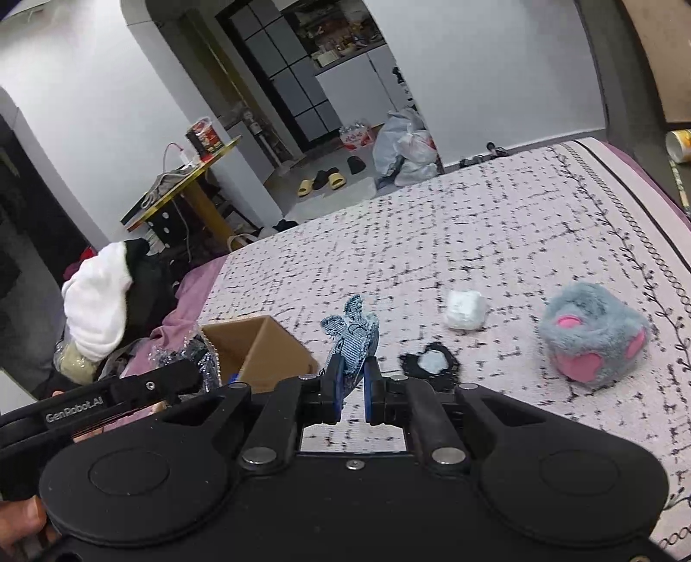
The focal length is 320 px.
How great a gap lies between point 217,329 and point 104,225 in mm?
1585

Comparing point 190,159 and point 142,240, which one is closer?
point 142,240

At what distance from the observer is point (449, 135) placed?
4.518ft

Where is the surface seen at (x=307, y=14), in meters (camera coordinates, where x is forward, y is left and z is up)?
(2.165, 0.437, 2.492)

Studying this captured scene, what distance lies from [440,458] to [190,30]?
387.7 centimetres

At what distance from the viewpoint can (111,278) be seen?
71.2 cm

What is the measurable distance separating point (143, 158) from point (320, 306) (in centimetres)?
179.9

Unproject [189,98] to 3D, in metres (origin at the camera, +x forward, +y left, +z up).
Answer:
(1.502, 0.987, 1.115)

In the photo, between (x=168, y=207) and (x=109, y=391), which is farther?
(x=168, y=207)

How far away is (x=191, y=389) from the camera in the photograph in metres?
0.169

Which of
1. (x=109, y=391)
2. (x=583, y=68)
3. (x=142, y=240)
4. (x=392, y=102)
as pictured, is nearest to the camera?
(x=109, y=391)

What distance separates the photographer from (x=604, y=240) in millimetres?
308

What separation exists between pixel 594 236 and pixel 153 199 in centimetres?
119.1

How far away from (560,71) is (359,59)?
1668 millimetres

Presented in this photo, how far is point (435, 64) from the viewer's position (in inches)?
44.79

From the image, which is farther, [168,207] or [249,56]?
[249,56]

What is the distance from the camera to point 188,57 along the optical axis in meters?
2.310

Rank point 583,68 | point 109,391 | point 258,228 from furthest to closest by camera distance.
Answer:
point 258,228, point 583,68, point 109,391

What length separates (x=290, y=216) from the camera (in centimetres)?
209.5

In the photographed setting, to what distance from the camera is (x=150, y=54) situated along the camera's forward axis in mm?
1208

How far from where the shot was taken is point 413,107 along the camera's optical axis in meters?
1.613

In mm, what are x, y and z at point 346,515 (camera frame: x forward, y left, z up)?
(42, 1, -37)

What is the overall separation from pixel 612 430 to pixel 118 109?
7.316 feet
